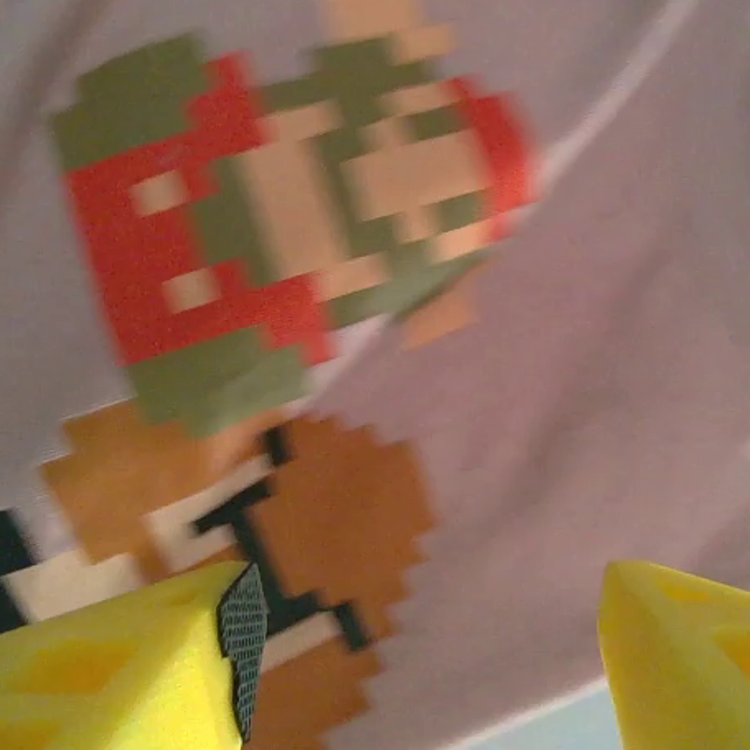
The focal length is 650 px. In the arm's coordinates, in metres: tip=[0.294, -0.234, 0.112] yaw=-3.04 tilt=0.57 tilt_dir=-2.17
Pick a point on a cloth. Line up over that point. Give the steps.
Cloth: pixel (670, 378)
Spot straight below the gripper: (318, 490)
Error right in the picture ≈ 0.100 m
Error up in the picture ≈ 0.025 m
Picture right, in the arm's axes = (cos(yaw), sin(yaw)) = (cos(-3.04), sin(-3.04)) = (-0.995, -0.101)
Picture up, in the arm's axes = (-sin(yaw), cos(yaw)) = (0.101, -0.995)
Move = error right × picture right + error up × picture up = 0.100 × (-0.995, -0.101) + 0.025 × (0.101, -0.995) = (-0.097, -0.035) m
New position = tip + move = (0.294, -0.234) + (-0.097, -0.035) = (0.197, -0.269) m
Length of the move = √((-0.097)² + (-0.035)²) = 0.103 m
Lined up before moving (within 0.02 m)? 0.103 ≥ 0.02, so no
